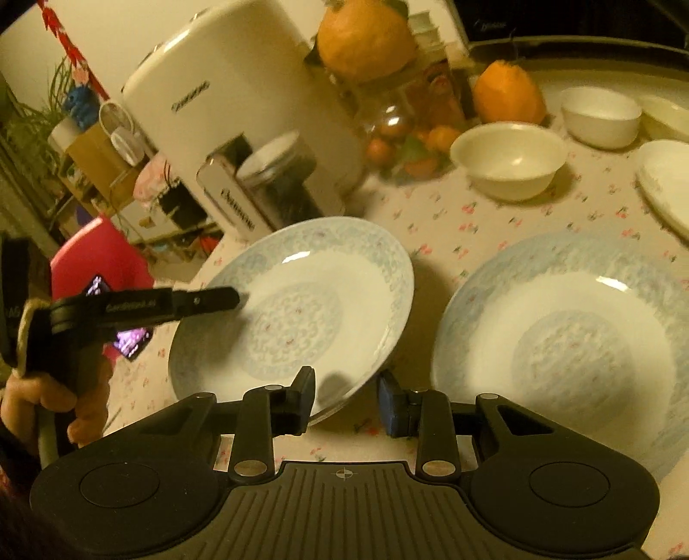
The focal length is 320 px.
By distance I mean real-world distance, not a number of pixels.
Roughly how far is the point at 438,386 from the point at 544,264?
0.120 metres

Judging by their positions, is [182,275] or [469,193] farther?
[182,275]

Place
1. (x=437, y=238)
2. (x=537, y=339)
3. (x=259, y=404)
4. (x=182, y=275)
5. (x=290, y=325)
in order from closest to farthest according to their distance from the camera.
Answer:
(x=259, y=404) < (x=537, y=339) < (x=290, y=325) < (x=437, y=238) < (x=182, y=275)

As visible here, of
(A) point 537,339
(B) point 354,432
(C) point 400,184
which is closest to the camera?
(A) point 537,339

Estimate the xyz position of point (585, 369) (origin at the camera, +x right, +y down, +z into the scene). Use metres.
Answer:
(0.143, 0.043, 0.150)

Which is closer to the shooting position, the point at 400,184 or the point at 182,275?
the point at 400,184

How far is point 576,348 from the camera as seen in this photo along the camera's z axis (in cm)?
16.0

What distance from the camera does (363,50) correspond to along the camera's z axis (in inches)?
9.08

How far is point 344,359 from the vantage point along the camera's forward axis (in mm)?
171

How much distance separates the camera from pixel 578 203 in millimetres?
230

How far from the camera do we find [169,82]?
0.247m

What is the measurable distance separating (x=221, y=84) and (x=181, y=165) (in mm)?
120

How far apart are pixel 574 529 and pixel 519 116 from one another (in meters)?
0.403

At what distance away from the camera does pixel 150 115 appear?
27.9 cm

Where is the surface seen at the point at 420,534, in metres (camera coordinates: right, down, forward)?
(0.012, 0.037, 0.040)

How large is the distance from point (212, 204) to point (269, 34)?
0.227 metres

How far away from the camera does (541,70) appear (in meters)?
0.306

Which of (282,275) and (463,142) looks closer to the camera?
(282,275)

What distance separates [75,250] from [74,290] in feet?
0.250

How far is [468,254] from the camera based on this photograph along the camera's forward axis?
25.1cm

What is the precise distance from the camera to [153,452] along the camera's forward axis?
5.4cm

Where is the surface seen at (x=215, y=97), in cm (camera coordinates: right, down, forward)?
(-13.6, -20.9, 26.7)

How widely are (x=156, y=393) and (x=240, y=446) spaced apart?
339 mm
